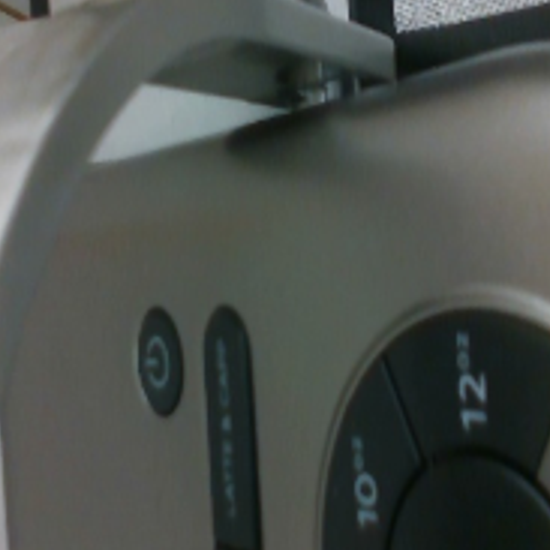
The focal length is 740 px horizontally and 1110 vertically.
<question>please estimate depth for pixel column 509, row 46
[inches] Round it.</question>
<answer>17 in.</answer>
<question>Am I right that pixel column 545, row 4 is closer to the camera than pixel column 341, row 13, or not?</question>
<answer>No.</answer>
<question>Where along the depth axis is pixel column 515, row 13, counting from the camera, in inches? Round it.</question>
<answer>17 in.</answer>
<question>I'm wondering how far pixel column 509, row 46 is from pixel column 464, row 52. [inches] Round it.</question>
<answer>1 in.</answer>
<question>Work out how far pixel column 422, row 46 is from the camera's viewpoint. [inches] Round it.</question>
<answer>18 in.</answer>
